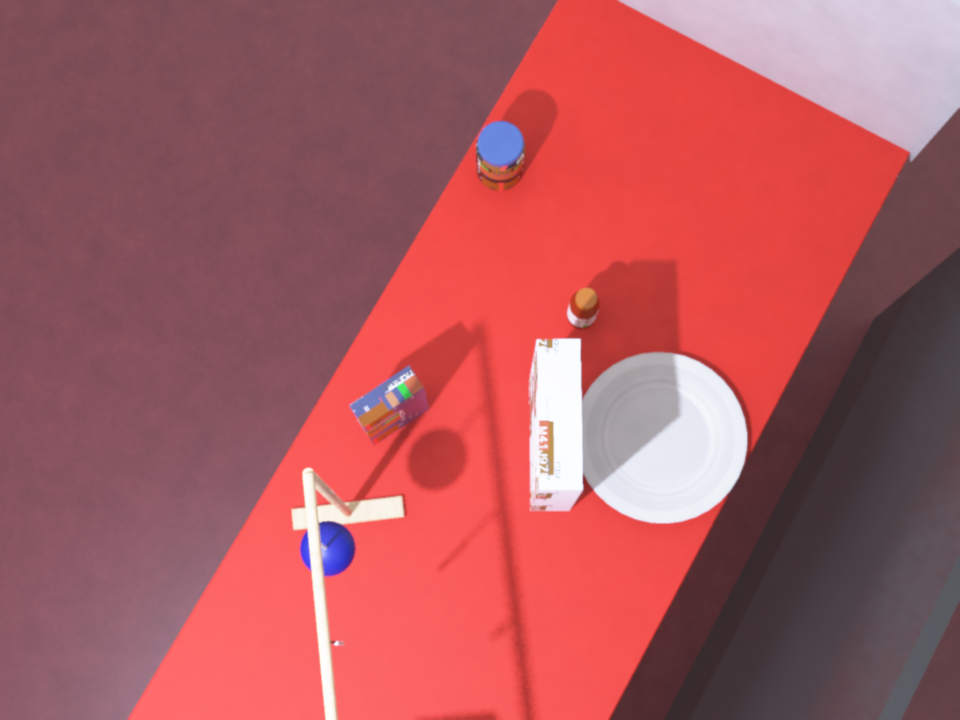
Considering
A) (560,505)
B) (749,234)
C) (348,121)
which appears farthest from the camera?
(348,121)

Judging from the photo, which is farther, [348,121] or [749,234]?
[348,121]

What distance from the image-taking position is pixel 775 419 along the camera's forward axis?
2846 mm

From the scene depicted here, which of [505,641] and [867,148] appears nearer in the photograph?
[505,641]

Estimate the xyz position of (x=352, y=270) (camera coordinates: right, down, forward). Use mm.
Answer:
(-267, -188, 2912)

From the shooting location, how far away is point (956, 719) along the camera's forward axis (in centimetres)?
272.6

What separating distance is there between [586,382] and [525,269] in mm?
194

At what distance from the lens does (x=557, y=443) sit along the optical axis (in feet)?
5.732

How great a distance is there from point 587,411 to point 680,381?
0.476 feet

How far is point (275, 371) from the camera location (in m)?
2.868

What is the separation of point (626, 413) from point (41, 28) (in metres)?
1.726

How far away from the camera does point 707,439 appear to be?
2028 mm

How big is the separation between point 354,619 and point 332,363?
3.183ft

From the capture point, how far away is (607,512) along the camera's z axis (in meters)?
2.011

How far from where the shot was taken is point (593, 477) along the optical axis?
2.006 m

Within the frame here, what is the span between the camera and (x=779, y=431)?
2.841 m

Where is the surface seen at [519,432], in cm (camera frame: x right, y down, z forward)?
(5.8, 10.6, 203.4)
